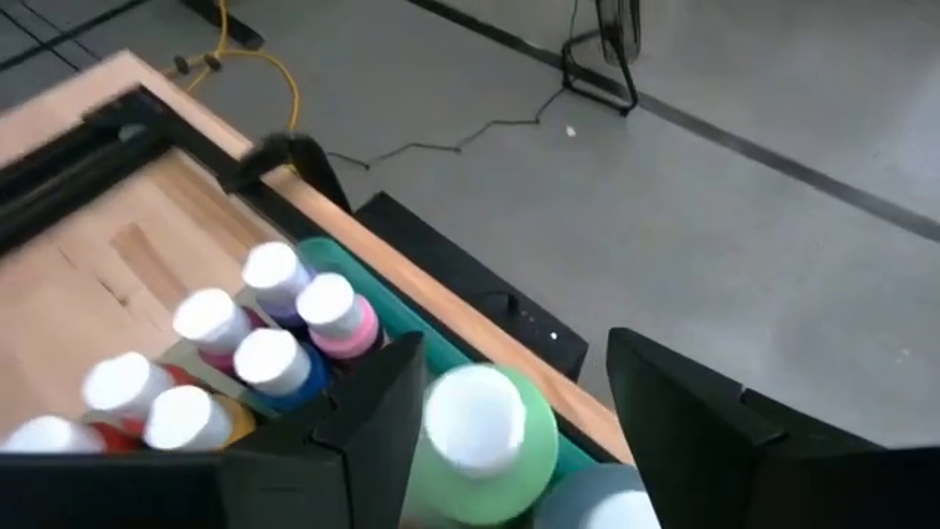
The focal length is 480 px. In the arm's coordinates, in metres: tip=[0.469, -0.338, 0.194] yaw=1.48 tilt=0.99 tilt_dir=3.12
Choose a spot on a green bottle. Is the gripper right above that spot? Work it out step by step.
Green bottle: at (488, 441)
Going straight down, the gripper lands at: (531, 418)
Error right in the image ≈ -0.012 m
Error up in the image ≈ -0.014 m
Image right, in the arm's axes = (cos(yaw), sin(yaw)) = (cos(1.48), sin(1.48)) = (0.091, 0.996)
Image up, in the arm's axes = (-sin(yaw), cos(yaw)) = (-0.996, 0.091)
Move = error right × image right + error up × image up = -0.012 × (0.091, 0.996) + (-0.014) × (-0.996, 0.091) = (0.013, -0.013) m
Target = tip + move = (0.469, -0.338) + (0.013, -0.013) = (0.482, -0.351) m
Length of the move = √(0.013² + (-0.013)²) = 0.018 m
Lined up (within 0.02 m)? 0.018 < 0.02, so yes
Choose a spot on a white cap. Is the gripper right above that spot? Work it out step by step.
White cap: at (187, 426)
Going straight down, the gripper lands at: (531, 418)
Error right in the image ≈ -0.142 m
Error up in the image ≈ 0.011 m
Image right, in the arm's axes = (cos(yaw), sin(yaw)) = (cos(1.48), sin(1.48)) = (0.091, 0.996)
Image up, in the arm's axes = (-sin(yaw), cos(yaw)) = (-0.996, 0.091)
Move = error right × image right + error up × image up = -0.142 × (0.091, 0.996) + 0.011 × (-0.996, 0.091) = (-0.024, -0.140) m
Target = tip + move = (0.469, -0.338) + (-0.024, -0.140) = (0.445, -0.478) m
Length of the move = √((-0.024)² + (-0.140)²) = 0.142 m
Lined up (within 0.02 m)? 0.142 ≥ 0.02, so no
